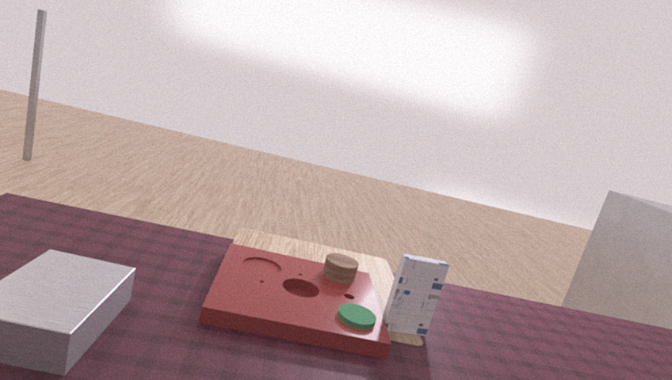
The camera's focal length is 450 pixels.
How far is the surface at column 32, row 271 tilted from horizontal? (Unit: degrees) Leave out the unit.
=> 0
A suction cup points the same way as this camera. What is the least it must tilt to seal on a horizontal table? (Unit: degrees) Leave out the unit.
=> 77
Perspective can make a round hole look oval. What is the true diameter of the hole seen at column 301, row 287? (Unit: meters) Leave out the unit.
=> 0.05
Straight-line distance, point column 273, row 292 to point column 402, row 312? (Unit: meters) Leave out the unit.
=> 0.16
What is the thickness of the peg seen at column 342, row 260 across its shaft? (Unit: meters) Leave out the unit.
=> 0.05
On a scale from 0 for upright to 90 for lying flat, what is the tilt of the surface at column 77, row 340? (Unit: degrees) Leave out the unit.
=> 0
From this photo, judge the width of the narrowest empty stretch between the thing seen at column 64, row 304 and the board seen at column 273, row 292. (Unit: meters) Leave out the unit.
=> 0.08
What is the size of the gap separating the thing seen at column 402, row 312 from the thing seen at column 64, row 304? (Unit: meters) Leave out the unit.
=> 0.29
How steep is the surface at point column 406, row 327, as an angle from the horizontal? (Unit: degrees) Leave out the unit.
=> 90
